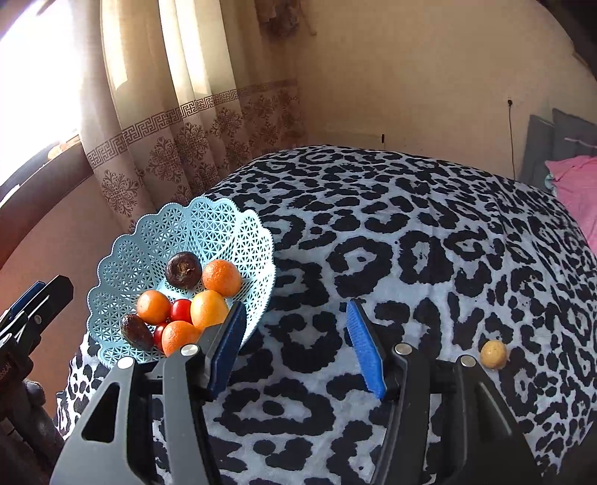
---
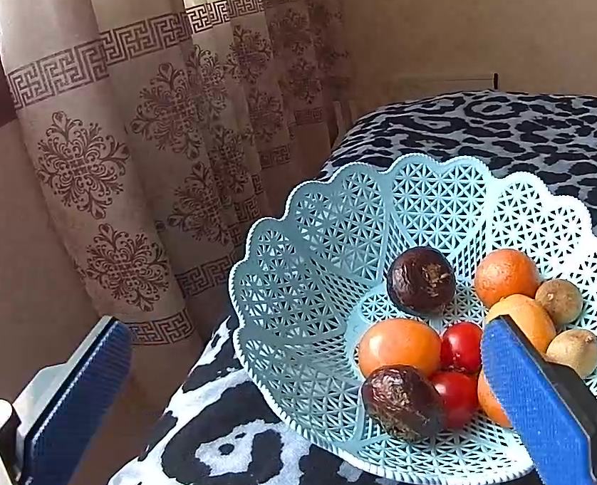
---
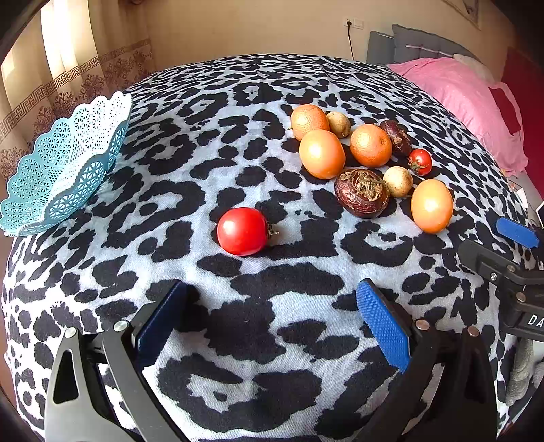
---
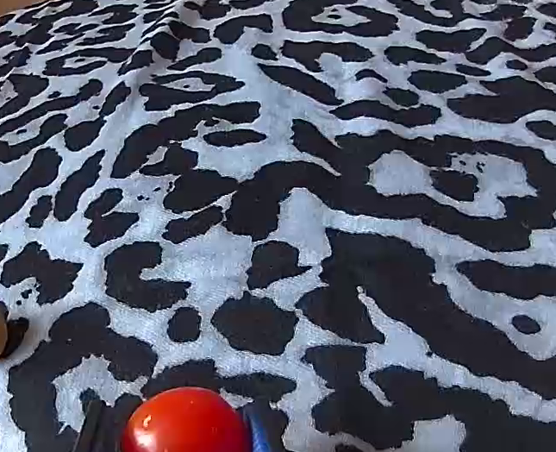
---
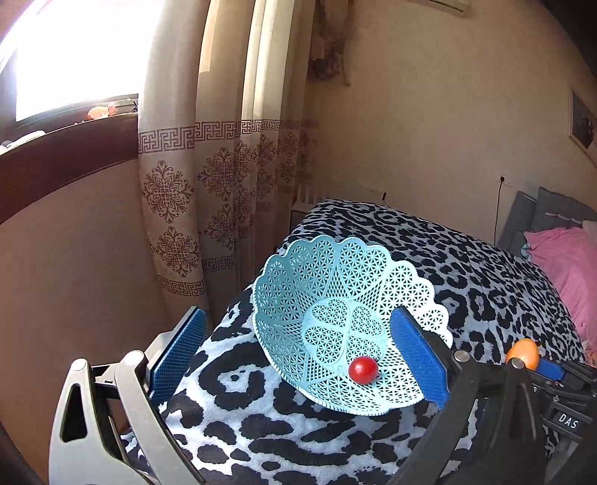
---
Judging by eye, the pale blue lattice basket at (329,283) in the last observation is 0.290 meters from the camera.
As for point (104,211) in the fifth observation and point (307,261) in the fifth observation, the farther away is point (104,211) in the fifth observation.
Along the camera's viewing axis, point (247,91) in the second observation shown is 1.017 meters out.
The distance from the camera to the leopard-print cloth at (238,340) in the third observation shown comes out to 0.093 meters.
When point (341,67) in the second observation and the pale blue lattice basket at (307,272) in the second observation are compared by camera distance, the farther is point (341,67) in the second observation.
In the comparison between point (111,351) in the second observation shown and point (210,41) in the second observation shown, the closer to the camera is point (111,351) in the second observation shown.
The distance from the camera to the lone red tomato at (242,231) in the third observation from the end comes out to 0.112 meters.
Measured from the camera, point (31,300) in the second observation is 0.530 meters away.
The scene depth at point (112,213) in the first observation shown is 0.522 meters.
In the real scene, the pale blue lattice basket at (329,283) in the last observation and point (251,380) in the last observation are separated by 0.155 meters, point to point.
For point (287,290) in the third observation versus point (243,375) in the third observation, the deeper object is point (287,290) in the third observation.
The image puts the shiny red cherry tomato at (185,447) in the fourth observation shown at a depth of 0.101 meters.
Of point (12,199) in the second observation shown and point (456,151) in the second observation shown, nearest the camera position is point (456,151) in the second observation shown.
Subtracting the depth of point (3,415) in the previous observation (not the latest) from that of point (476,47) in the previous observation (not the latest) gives 0.111 meters.
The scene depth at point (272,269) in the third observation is 0.119 meters.
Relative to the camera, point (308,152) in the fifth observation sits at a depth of 1.596 meters.
